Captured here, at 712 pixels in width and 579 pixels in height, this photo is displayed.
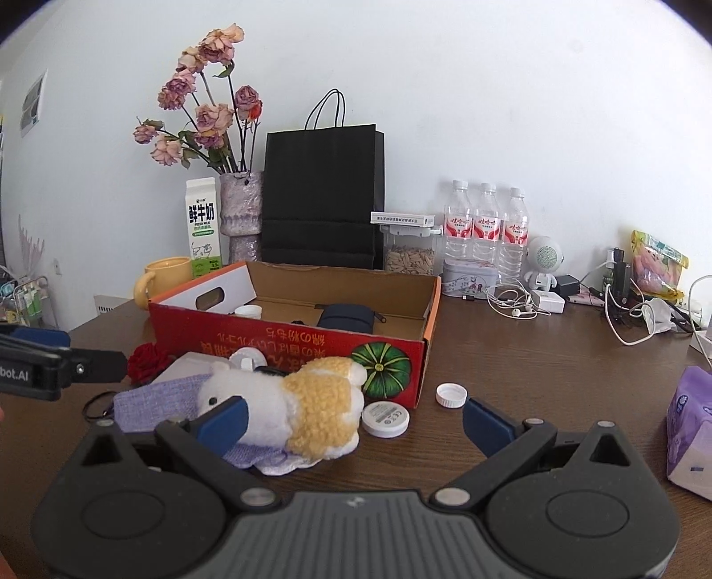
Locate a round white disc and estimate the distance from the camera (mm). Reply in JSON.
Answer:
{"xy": [386, 419], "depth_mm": 269}

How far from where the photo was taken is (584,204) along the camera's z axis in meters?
0.59

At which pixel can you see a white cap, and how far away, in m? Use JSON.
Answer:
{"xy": [452, 394], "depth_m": 0.306}

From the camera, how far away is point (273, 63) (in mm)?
639

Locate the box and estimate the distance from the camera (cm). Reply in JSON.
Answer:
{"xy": [285, 343], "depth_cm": 30.4}

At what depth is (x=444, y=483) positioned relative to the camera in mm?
214

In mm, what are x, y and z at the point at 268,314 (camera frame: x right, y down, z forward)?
(-138, -12, 506)

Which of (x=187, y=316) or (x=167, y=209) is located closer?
(x=187, y=316)

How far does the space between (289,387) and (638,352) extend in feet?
1.75

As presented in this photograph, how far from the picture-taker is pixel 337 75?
62.5 cm

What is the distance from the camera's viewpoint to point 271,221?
0.69 metres

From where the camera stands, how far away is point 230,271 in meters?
0.50

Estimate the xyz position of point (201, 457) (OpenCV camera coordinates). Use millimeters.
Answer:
(-36, 32, 67)

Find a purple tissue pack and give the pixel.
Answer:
(692,427)

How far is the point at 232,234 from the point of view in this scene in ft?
2.29

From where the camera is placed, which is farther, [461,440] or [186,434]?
[461,440]

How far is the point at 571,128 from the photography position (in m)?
0.54

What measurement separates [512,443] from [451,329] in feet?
1.34

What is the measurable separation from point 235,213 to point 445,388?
599mm

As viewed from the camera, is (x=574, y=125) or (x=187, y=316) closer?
(x=187, y=316)

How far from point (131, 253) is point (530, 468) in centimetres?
126.5
